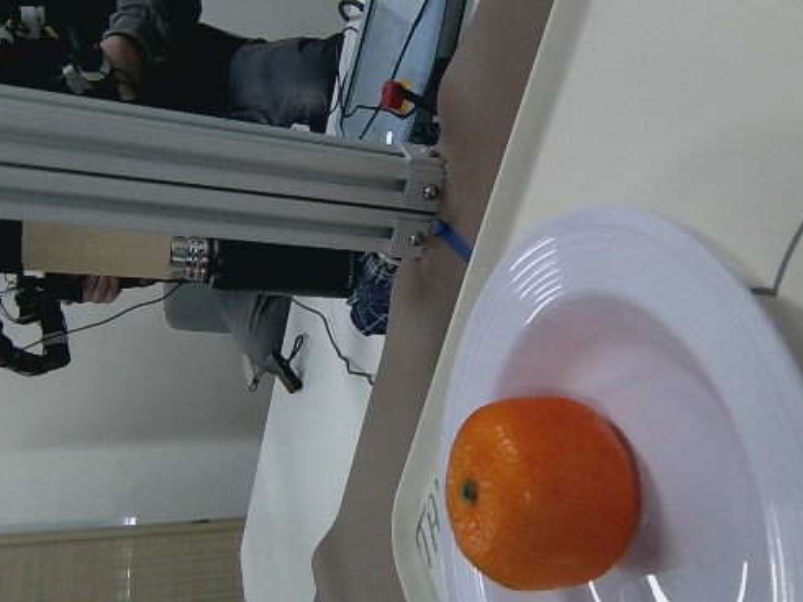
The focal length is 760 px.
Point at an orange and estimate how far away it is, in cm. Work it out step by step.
Location: (539, 492)
Endpoints: (530, 397), (553, 588)
Size in pixels = √((553 − 530)² + (588 − 397)²) = 192 px
Physical size ≈ 6.6 cm
Distance from the camera = focal length × physical size ÷ size in pixels = 760 × 6.6 ÷ 192 = 26.1 cm
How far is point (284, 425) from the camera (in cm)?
129.9
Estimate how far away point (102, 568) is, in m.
2.06
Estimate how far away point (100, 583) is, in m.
2.03
